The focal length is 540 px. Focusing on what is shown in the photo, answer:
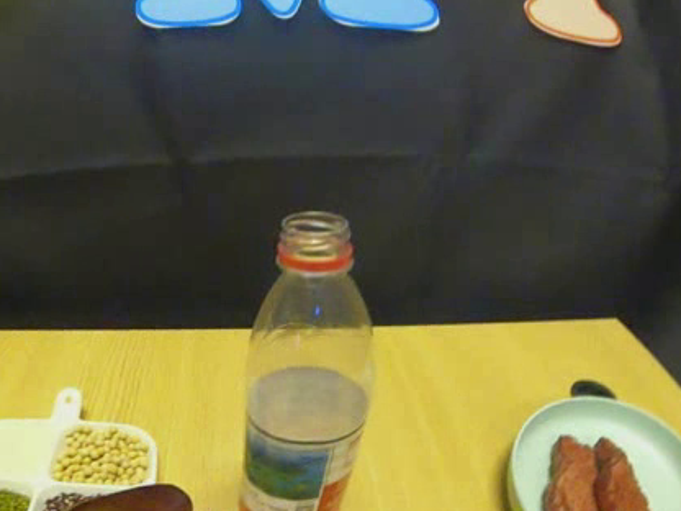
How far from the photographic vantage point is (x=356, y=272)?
630 mm

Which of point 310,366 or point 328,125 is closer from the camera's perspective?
point 310,366

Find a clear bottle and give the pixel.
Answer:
(303, 408)

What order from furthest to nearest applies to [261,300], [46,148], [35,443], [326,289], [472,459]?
[261,300] → [46,148] → [472,459] → [35,443] → [326,289]

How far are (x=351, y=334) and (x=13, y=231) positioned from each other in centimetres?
46.6

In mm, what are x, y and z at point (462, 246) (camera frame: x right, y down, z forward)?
(155, -16, 646)

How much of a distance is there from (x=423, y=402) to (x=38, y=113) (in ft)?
1.646

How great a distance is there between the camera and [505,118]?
23.97 inches

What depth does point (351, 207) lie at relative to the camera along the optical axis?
1.972 feet

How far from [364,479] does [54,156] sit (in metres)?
0.468

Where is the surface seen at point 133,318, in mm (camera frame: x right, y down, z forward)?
(-245, 85, 589)

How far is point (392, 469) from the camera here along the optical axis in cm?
37.0

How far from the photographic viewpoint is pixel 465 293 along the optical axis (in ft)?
2.203

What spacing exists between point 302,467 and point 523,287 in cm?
52.4

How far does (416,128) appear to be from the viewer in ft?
1.935

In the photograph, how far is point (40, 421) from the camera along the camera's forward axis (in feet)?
1.109

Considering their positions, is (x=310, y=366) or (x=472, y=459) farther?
(x=472, y=459)

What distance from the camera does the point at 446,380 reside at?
487 mm
